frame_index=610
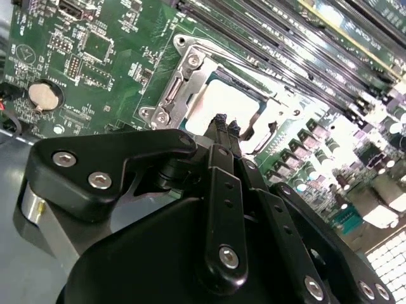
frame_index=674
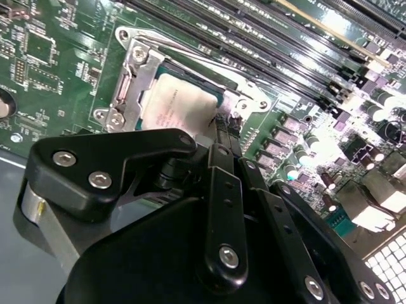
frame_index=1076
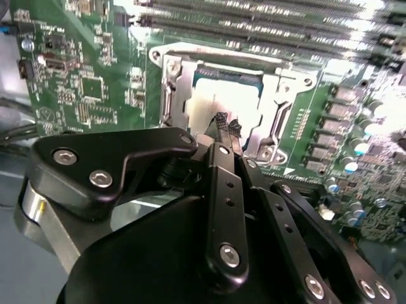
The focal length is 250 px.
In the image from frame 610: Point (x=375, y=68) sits 160 mm from the camera.
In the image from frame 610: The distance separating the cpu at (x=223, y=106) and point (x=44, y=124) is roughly 136 mm.
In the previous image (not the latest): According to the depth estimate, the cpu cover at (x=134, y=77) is 153 mm from the camera.
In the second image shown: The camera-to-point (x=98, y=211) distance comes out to 69 mm.
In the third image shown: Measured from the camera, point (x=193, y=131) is 172 mm away.
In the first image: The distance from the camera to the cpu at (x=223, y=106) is 170 mm.
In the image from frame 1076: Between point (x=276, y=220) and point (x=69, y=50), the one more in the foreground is point (x=276, y=220).
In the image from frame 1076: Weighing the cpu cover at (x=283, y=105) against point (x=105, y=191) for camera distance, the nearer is point (x=105, y=191).
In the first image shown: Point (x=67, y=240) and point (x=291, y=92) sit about 157 mm from each other.
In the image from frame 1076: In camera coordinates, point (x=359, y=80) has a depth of 147 mm.
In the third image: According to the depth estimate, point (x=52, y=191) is 68 mm from the camera.
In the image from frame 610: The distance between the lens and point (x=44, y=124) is 190 mm.
